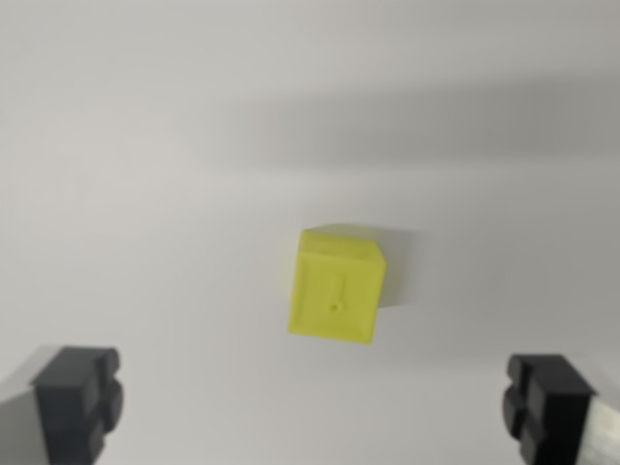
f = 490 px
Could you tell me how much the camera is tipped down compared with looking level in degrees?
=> 75
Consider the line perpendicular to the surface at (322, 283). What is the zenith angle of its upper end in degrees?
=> 2
